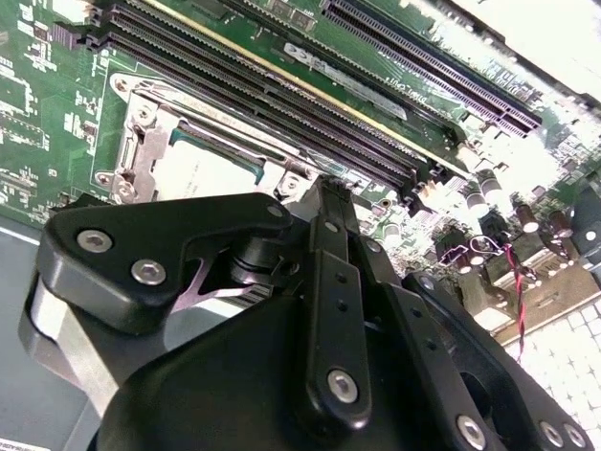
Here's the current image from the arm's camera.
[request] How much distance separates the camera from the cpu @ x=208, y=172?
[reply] 17.0 cm
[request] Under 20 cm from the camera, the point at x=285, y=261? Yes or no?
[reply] yes
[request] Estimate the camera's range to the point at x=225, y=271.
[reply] 11.0 cm
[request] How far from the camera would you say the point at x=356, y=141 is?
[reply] 15.5 cm
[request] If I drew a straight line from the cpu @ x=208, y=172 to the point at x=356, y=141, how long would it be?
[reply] 6.7 cm
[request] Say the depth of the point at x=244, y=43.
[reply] 10.9 cm
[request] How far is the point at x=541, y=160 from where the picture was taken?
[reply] 15.8 cm
